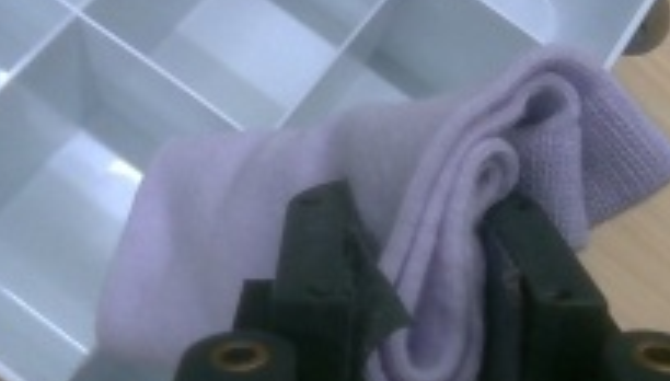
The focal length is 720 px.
Under 60 millimetres from the camera, the surface at (464, 274)? Reply YES or NO.
NO
How big is the depth gap between the surface at (261, 18) and the surface at (563, 149), in mm? Answer in a sentence.
Along the optical axis, the surface at (261, 18) is offset behind the surface at (563, 149) by 166 millimetres.
For this image, is the surface at (382, 47) less than 100 millimetres away from the camera? Reply YES or NO.
NO
